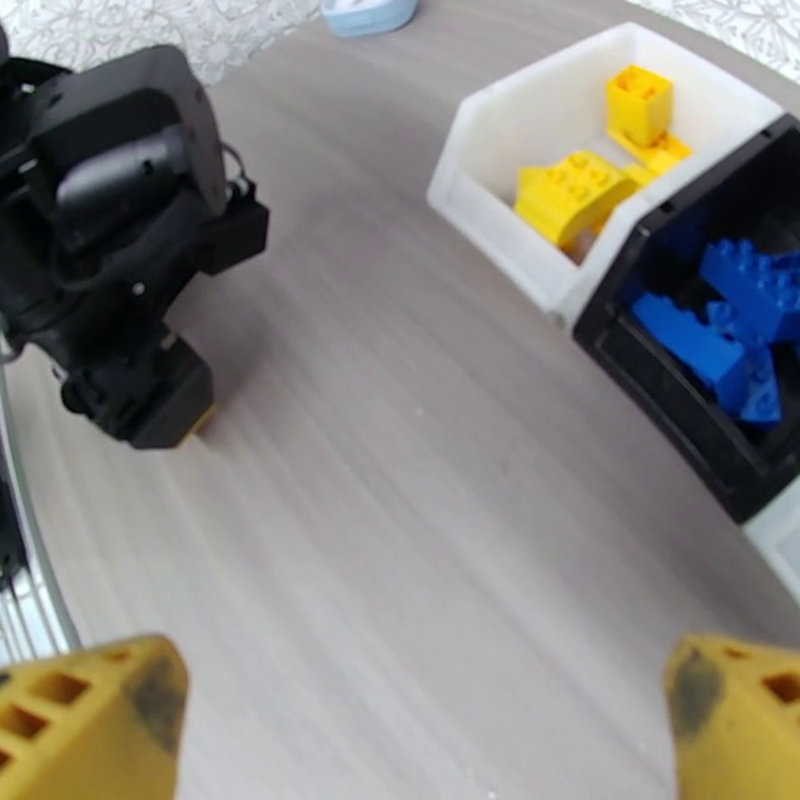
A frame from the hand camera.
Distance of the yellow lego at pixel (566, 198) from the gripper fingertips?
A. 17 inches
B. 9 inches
B. 9 inches
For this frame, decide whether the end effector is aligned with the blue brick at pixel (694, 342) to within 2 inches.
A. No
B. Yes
A. No
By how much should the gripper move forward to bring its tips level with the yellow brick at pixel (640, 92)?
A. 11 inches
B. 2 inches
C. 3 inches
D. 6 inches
A. 11 inches
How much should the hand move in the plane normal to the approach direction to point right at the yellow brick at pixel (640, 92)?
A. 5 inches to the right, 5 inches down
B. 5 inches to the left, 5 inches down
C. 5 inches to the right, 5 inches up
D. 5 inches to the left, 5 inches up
C. 5 inches to the right, 5 inches up
